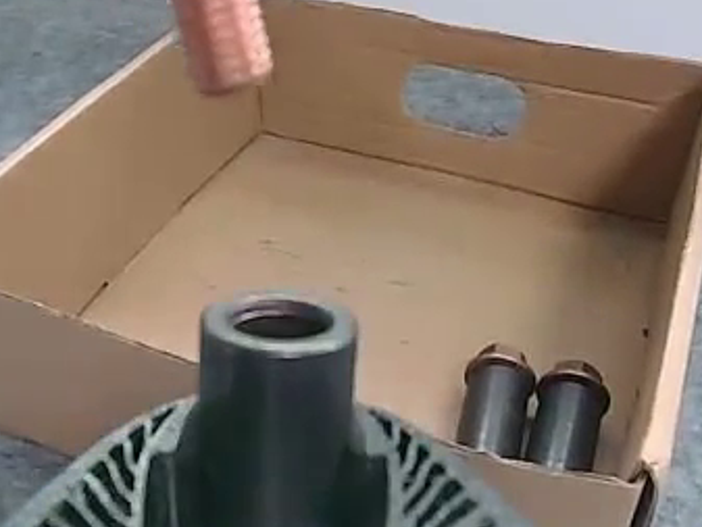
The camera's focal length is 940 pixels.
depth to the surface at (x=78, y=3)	51.0 centimeters
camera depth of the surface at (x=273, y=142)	39.6 centimeters
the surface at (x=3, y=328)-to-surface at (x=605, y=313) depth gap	8.2 centimeters
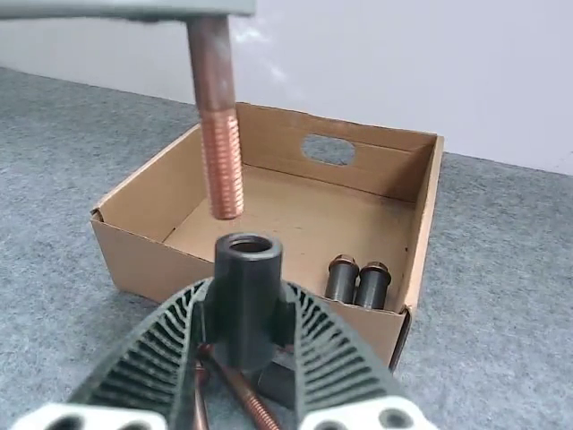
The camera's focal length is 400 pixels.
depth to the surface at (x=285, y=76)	47.1 centimeters
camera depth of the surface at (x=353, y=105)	46.2 centimeters
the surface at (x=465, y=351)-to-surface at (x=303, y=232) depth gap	7.8 centimeters
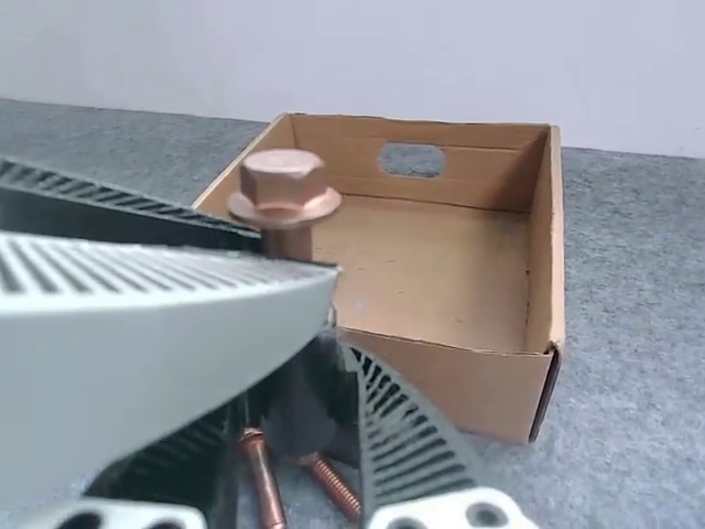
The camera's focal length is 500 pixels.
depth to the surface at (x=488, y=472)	8.2 centimeters
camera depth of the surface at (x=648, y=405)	24.1 centimeters
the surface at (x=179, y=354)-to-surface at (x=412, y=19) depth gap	35.1 centimeters
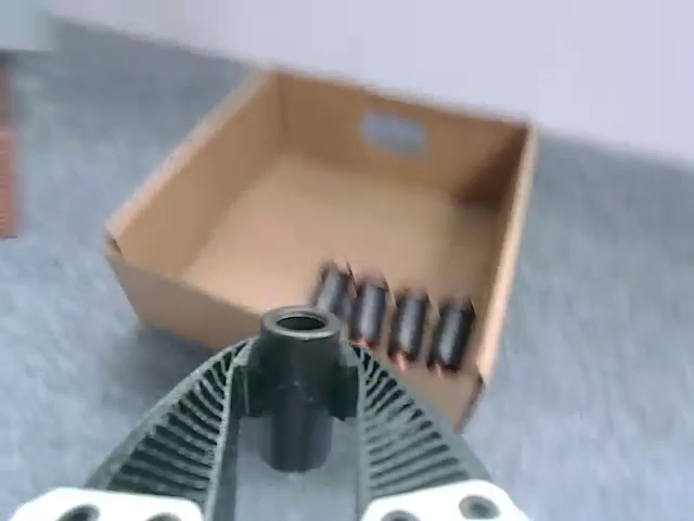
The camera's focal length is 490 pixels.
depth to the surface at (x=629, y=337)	28.4 centimeters
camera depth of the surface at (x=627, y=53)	37.6 centimeters
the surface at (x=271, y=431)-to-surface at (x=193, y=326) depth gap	14.4 centimeters
